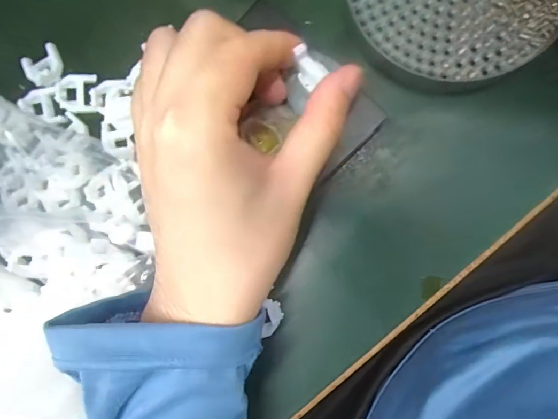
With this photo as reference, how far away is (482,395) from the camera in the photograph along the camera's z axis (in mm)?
281

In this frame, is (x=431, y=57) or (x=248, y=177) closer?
(x=248, y=177)

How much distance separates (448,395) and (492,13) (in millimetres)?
256

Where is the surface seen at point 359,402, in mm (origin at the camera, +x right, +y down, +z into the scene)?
(75, 180, 379)

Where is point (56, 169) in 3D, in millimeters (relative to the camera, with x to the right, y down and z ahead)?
(-131, -24, 238)

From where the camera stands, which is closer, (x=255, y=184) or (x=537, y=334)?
(x=255, y=184)

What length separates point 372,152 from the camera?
0.747 ft

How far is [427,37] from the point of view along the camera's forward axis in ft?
0.69

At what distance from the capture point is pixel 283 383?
0.23 meters

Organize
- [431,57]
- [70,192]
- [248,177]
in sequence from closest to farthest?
[248,177], [431,57], [70,192]

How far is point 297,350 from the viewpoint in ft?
0.78

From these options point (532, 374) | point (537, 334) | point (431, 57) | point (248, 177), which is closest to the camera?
point (248, 177)

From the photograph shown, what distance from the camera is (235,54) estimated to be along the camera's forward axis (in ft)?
0.49

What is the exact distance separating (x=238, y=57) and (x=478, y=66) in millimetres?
133

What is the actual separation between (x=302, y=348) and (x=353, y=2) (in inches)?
7.66

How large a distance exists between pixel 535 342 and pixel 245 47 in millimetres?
289

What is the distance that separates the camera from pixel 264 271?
168mm

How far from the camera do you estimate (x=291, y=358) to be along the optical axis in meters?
0.24

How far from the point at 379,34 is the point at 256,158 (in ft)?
0.37

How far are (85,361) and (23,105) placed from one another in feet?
0.53

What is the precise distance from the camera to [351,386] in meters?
0.39

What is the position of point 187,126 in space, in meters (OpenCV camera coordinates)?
(-0.030, -0.027, 0.134)
